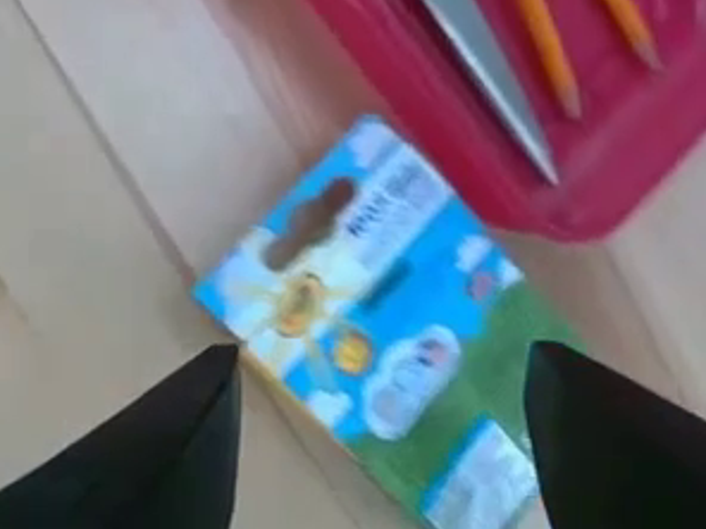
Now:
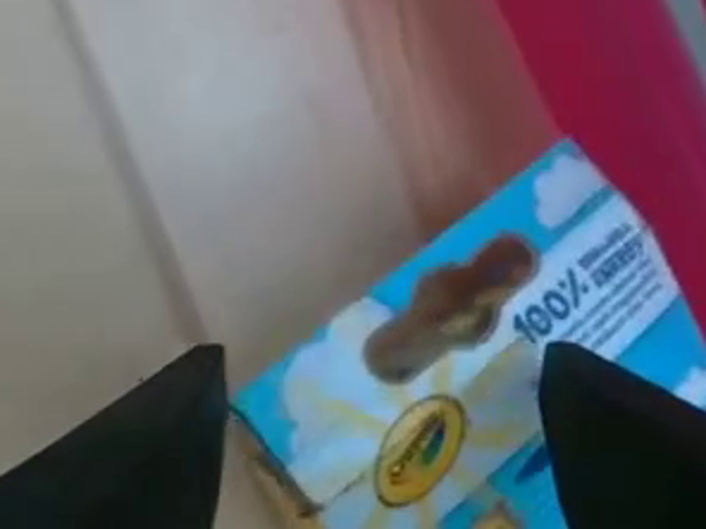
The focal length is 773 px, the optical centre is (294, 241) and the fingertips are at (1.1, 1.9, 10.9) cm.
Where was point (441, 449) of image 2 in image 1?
[311, 304]
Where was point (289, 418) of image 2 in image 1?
[223, 296]
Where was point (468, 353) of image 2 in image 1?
[319, 248]
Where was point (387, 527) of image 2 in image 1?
[287, 348]
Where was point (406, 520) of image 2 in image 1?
[298, 343]
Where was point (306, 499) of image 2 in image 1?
[237, 337]
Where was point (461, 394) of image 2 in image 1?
[318, 271]
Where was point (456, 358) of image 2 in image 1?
[313, 252]
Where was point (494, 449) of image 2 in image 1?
[343, 298]
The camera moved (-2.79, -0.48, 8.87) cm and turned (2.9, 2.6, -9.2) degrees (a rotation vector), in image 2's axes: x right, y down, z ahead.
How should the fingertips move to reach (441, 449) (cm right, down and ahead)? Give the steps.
Match in image 1: (311, 304)
Lens distortion: small
With the camera's turn undone = (311, 304) rotated by (-2.9, -2.6, 9.2) degrees = (263, 343)
Parallax in x = 263 - 441 = -178 px
Pixels from centre = 263 - 294 = -31 px
Depth = (focal length * move right - pixels from centre * move ahead) / parallax = (773 * (-2.79) - (-31) * 8.87) / (-178) = (-2156.67 - (-274.97)) / (-178) = -1881.7 / (-178) = 10.6 cm
Right of the camera = (x - centre x) * depth / focal length = (441 - 294) * 10.6 / 773 = 2.0 cm
Down from the camera = (y - centre y) * depth / focal length = (449 - 241) * 10.6 / 773 = 2.9 cm
Offset = (right, down, depth) - fingertips = (2.0, 2.9, 10.6) - (1.1, 1.9, 10.9) = (0.9, 1.0, -0.3) cm
Between the fingers? yes
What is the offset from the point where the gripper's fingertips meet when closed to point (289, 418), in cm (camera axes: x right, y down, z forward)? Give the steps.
Match in image 1: (223, 296)
Lens distortion: small
With the camera's turn undone = (223, 296) rotated by (-2.9, -2.6, 9.2) degrees = (176, 321)
Parallax in x = 176 - 289 = -113 px
Pixels from centre = 176 - 294 = -118 px
Depth = (focal length * move right - pixels from centre * move ahead) / parallax = (773 * (-2.79) - (-118) * 8.87) / (-113) = (-2156.67 - (-1046.66)) / (-113) = -1110.01 / (-113) = 9.8 cm
Right of the camera = (x - centre x) * depth / focal length = (289 - 294) * 9.8 / 773 = -0.1 cm
Down from the camera = (y - centre y) * depth / focal length = (418 - 241) * 9.8 / 773 = 2.2 cm
Offset = (right, down, depth) - fingertips = (-0.1, 2.2, 9.8) - (1.1, 1.9, 10.9) = (-1.2, 0.3, -1.1) cm
Between the fingers? yes
